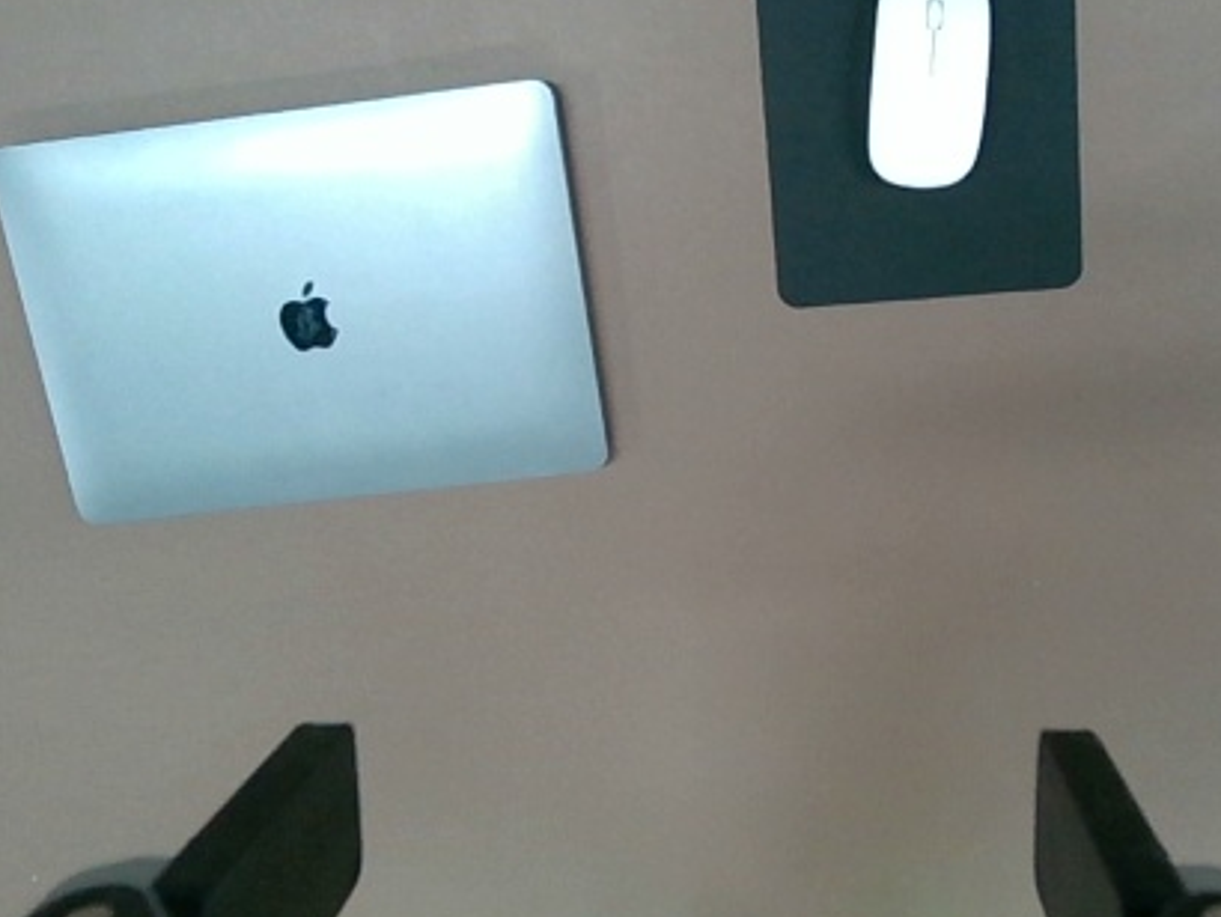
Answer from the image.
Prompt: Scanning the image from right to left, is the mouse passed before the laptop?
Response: Yes

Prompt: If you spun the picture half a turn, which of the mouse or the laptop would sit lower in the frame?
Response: The mouse

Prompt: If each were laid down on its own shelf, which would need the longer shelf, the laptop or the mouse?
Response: The laptop

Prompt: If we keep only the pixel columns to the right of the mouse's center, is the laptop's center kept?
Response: No

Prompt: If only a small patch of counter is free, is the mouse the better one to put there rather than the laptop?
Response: Yes

